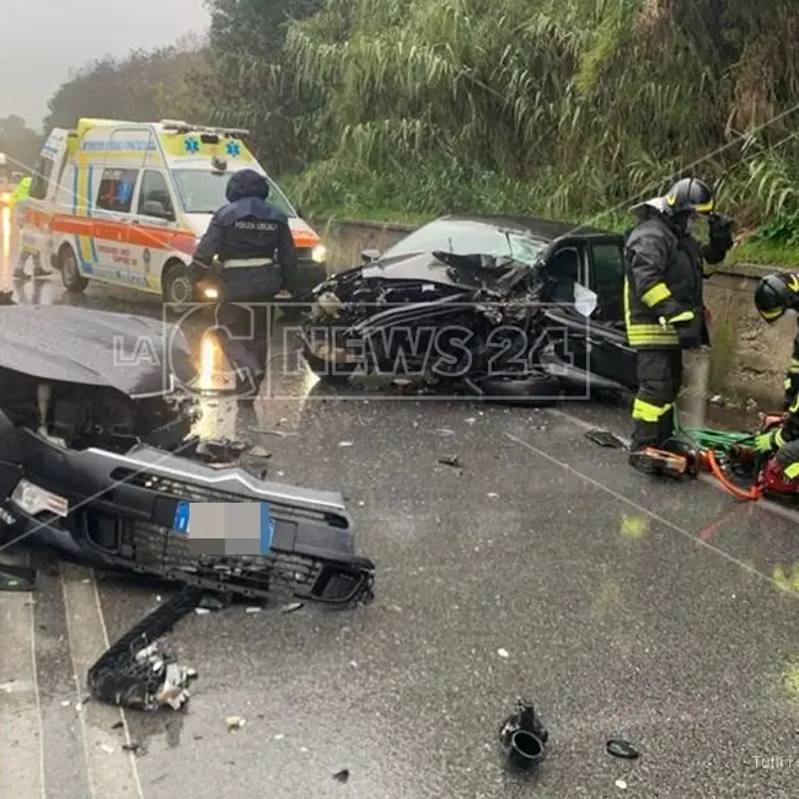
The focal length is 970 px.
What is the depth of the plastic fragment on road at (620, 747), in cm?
295.7
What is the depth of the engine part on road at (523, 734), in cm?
291.0
